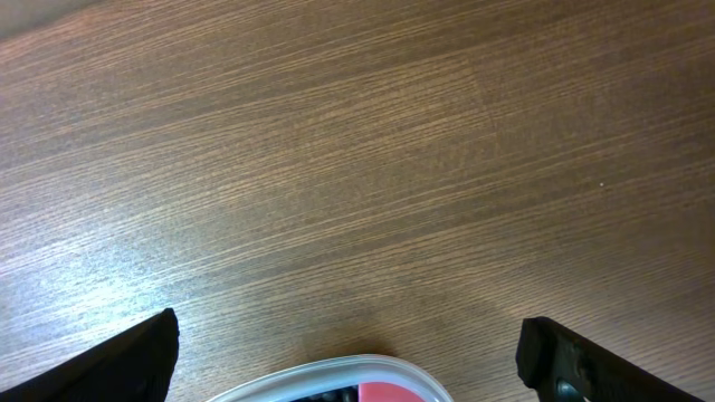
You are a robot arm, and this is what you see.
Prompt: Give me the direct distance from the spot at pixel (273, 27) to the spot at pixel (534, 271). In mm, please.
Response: 252 millimeters

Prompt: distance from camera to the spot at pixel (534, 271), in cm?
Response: 23.8 centimeters

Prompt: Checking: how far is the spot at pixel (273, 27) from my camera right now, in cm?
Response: 26.7 centimeters

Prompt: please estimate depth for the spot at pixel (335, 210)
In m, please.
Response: 0.251 meters

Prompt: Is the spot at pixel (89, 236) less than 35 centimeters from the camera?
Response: yes

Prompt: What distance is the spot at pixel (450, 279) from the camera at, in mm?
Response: 241 millimeters

